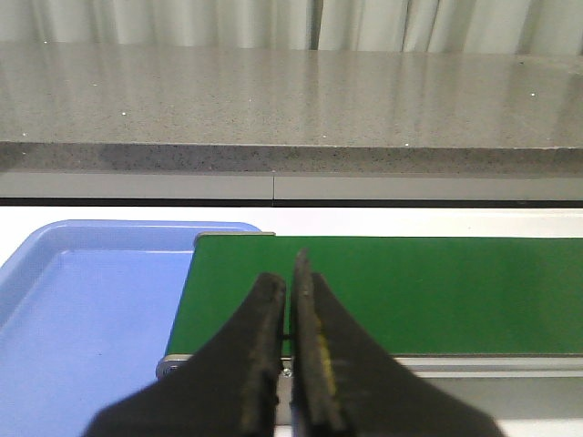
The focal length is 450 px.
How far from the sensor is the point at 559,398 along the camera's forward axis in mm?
344

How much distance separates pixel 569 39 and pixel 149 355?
48.84 inches

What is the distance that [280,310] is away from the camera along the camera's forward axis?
0.320 ft

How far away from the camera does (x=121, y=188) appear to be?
0.62m

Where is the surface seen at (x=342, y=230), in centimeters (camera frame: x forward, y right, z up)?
(58.5, 6.7, -4.3)

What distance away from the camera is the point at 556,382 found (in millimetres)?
334

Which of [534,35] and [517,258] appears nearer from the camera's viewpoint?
[517,258]

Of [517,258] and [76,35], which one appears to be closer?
[517,258]

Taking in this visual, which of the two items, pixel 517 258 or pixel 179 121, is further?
pixel 179 121

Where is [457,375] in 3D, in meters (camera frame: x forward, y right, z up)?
(0.324, 0.119, -0.128)

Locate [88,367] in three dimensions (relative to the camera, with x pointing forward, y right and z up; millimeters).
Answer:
(383, -173, -144)

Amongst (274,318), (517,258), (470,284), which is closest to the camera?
(274,318)

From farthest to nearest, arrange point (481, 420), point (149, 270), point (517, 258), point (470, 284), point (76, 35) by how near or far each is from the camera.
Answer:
1. point (76, 35)
2. point (149, 270)
3. point (517, 258)
4. point (470, 284)
5. point (481, 420)

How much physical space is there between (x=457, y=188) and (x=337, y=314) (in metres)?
0.58

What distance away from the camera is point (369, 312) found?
1.160 feet

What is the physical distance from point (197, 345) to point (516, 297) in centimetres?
25.7

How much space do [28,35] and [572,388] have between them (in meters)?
1.30

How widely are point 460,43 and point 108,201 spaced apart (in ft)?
3.07

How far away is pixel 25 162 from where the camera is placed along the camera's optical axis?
23.22 inches

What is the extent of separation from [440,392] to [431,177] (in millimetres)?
574

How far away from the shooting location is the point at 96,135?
60.0cm

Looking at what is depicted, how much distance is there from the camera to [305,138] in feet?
2.00

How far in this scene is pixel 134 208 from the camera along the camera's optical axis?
617mm
